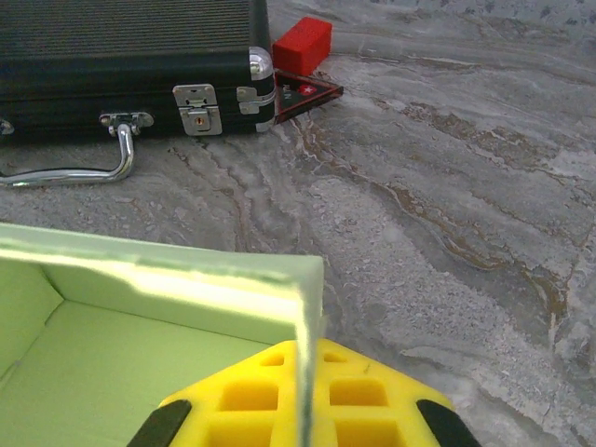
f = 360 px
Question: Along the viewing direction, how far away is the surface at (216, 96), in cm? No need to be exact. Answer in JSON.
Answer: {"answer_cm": 24}

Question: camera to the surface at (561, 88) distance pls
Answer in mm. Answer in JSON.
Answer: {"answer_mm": 325}

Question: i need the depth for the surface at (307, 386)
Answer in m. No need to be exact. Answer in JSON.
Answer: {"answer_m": 0.07}

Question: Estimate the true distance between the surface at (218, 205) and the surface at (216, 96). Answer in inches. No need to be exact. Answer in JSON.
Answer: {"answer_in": 3}

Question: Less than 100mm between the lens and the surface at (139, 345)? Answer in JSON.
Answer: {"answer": false}

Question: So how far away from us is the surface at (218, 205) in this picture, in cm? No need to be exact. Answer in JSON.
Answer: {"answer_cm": 24}

